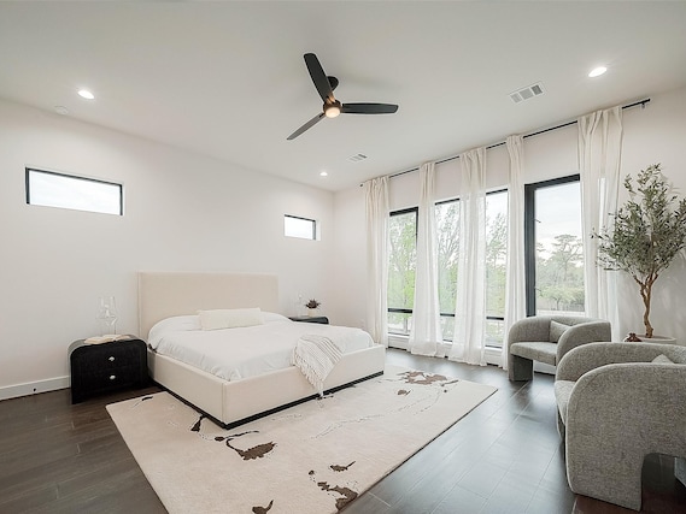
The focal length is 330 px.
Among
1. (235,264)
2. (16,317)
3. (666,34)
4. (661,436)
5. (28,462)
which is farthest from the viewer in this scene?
(235,264)

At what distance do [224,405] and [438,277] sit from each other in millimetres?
3905

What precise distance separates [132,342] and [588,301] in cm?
529

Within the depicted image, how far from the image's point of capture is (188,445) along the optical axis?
7.85ft

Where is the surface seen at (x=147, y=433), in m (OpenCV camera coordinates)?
(-1.57, 1.42, 2.56)

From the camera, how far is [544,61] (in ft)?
9.92

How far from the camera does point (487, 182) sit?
4.99 meters

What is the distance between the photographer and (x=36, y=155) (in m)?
3.54

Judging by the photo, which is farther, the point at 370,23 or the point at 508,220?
the point at 508,220

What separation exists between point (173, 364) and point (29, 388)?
1.62m

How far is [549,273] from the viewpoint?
4.52 metres

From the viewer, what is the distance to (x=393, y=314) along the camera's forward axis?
625 cm

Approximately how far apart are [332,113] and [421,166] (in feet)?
9.72

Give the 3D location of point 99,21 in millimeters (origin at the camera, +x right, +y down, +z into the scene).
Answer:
(-1816, -1758, 2354)

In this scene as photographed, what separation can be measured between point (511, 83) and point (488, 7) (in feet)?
3.78

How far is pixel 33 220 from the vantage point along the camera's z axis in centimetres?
348

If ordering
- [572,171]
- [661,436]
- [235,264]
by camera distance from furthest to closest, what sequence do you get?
[235,264] > [572,171] > [661,436]

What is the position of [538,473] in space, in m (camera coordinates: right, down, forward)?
(1.24, 1.39, 2.17)

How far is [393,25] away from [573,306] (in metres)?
3.87

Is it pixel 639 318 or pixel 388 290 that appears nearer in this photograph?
pixel 639 318

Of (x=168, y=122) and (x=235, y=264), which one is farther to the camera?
(x=235, y=264)

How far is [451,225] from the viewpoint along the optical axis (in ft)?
18.0

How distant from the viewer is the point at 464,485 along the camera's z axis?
6.68 feet
